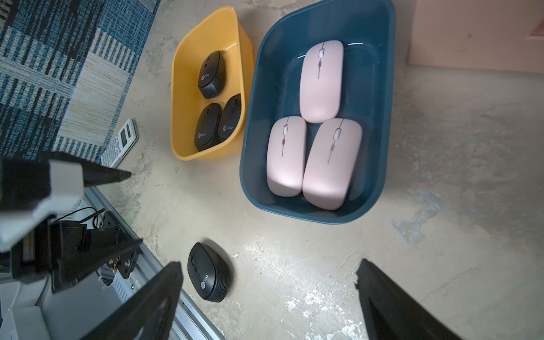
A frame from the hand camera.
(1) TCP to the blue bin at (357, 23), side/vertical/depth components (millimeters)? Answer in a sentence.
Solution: The move that takes the tool tip to the blue bin at (357, 23), in its own frame, is 108 millimetres to the right, 133 millimetres up and 224 millimetres forward.
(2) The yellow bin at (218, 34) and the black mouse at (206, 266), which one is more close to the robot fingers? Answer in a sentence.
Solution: Out of the yellow bin at (218, 34) and the black mouse at (206, 266), the TCP is closer to the black mouse.
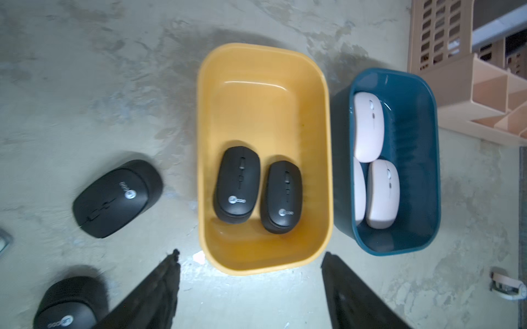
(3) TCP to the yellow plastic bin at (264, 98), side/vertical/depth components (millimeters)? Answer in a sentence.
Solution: The move that takes the tool tip to the yellow plastic bin, in its own frame, is 13 millimetres to the right, 39 millimetres up and 225 millimetres forward.
